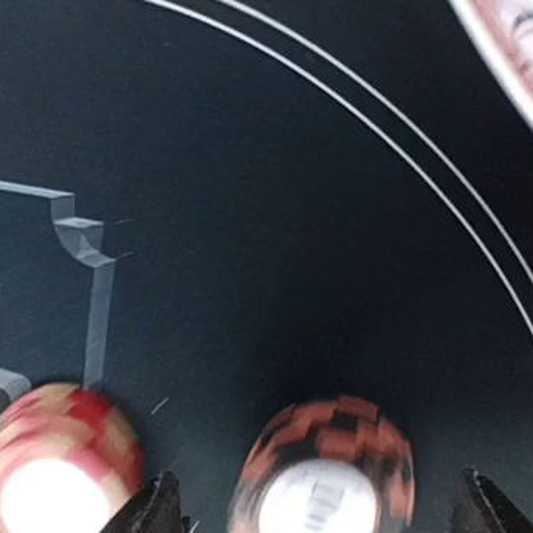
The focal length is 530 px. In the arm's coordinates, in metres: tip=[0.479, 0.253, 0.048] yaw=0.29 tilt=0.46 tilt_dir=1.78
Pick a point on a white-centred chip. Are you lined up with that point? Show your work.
White-centred chip: at (318, 518)
Spot straight below the gripper: (315, 473)
Offset right in the image ~ 0.001 m
Offset up in the image ~ -0.012 m
Image right, in the arm's axes = (cos(yaw), sin(yaw)) = (cos(0.29), sin(0.29)) = (0.958, 0.286)
Image up, in the arm's axes = (-sin(yaw), cos(yaw)) = (-0.286, 0.958)
Move = offset right * image right + offset up * image up = 0.001 * (0.958, 0.286) + (-0.012) * (-0.286, 0.958) = (0.004, -0.011) m
Target = tip + move = (0.479, 0.253) + (0.004, -0.011) = (0.483, 0.242) m
Distance to move = sqrt(0.004**2 + (-0.011)**2) = 0.012 m
Lined up (within 0.02 m)? 0.012 < 0.02, so yes
